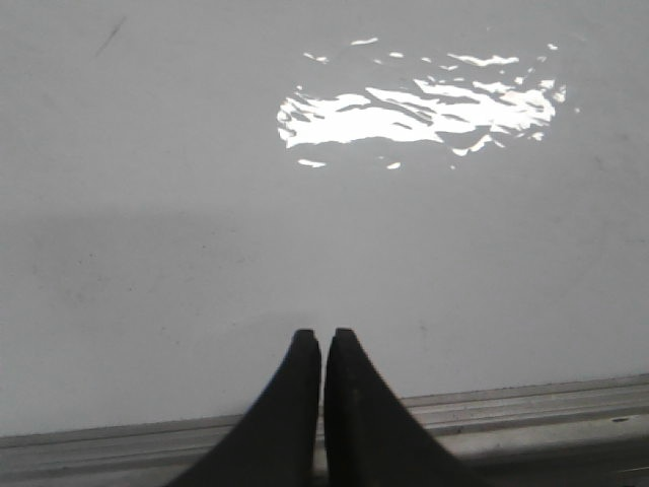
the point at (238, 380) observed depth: 16.7 cm
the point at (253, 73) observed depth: 18.7 cm
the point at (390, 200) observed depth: 18.4 cm
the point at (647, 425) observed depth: 16.5 cm
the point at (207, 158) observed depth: 18.2 cm
